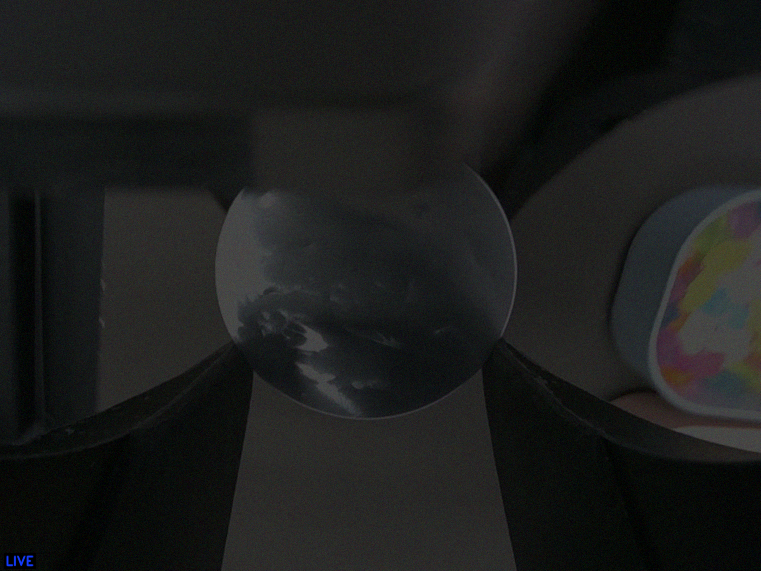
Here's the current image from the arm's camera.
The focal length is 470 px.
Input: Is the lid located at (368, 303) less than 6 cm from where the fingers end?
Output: Yes.
